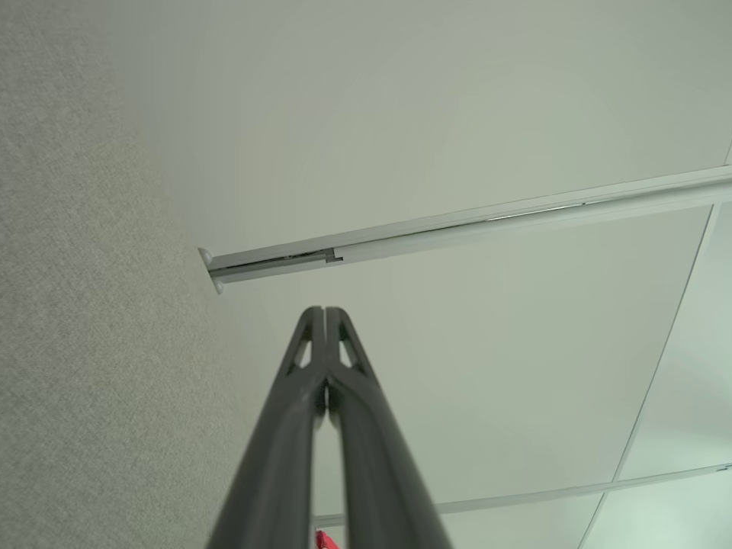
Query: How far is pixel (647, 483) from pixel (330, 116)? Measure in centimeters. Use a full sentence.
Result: As the crow flies, pixel (647, 483) to pixel (330, 116) is 152.3 cm.
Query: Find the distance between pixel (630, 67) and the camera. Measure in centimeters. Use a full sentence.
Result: The camera's distance to pixel (630, 67) comes out to 67.0 cm.
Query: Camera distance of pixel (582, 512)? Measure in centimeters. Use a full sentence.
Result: Measured from the camera, pixel (582, 512) is 129.5 cm away.
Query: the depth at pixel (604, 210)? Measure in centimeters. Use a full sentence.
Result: The z-distance from the camera to pixel (604, 210) is 78.9 cm.
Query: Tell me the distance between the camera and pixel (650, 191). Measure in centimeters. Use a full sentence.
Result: From the viewpoint of this photo, pixel (650, 191) is 78.5 cm away.
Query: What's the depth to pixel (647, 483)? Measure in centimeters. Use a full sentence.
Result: In this image, the depth of pixel (647, 483) is roughly 125.1 cm.
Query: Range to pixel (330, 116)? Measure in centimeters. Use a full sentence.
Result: The distance between the lens and pixel (330, 116) is 64.4 cm.
